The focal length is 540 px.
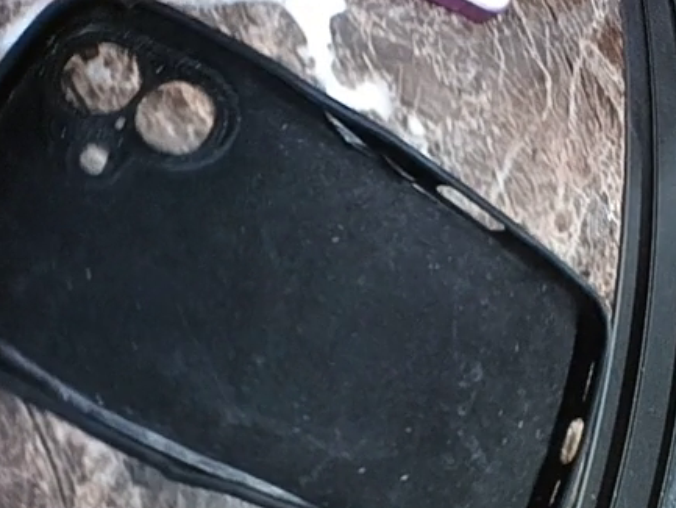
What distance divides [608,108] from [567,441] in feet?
0.360

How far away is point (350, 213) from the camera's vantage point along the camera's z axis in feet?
0.360

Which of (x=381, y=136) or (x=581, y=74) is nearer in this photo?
(x=381, y=136)

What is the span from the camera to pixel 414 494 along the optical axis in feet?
0.343

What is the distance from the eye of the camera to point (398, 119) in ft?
0.406

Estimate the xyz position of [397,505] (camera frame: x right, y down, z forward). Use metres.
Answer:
(0.013, 0.052, 0.102)

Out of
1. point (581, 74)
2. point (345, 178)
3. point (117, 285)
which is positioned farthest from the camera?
point (581, 74)

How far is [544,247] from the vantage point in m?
0.130

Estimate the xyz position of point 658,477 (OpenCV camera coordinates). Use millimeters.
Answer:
(108, 72, 146)

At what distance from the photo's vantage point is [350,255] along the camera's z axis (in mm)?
108

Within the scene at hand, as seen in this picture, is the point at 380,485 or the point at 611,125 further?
the point at 611,125

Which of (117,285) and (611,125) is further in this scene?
(611,125)

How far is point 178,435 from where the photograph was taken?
88 mm

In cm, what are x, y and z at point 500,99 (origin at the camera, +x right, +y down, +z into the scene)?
(4.5, -4.3, 14.0)

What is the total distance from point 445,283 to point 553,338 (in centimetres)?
3.6

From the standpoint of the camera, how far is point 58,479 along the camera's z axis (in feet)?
0.262

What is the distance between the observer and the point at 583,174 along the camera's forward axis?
0.491 ft

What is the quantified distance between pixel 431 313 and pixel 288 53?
0.065m

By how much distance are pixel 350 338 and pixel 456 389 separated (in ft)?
0.093

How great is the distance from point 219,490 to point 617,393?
0.384 feet

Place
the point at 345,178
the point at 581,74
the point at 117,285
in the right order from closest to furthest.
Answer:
the point at 117,285, the point at 345,178, the point at 581,74

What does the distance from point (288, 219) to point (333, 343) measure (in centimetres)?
2.6

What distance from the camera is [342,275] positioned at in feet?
0.350
